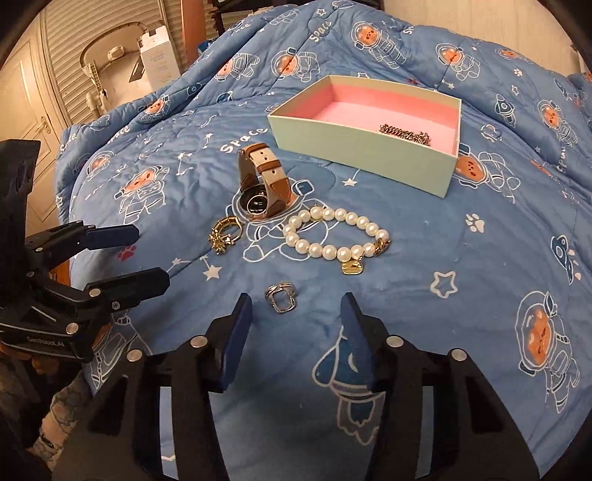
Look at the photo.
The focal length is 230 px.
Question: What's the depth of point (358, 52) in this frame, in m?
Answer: It's roughly 0.36 m from the lens.

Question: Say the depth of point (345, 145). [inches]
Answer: The depth is 8 in.

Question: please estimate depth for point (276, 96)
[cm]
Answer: Depth: 40 cm.

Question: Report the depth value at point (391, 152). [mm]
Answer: About 176 mm.

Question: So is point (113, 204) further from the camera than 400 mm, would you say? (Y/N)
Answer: N.

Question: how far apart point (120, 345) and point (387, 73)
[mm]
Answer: Roughly 594 mm.

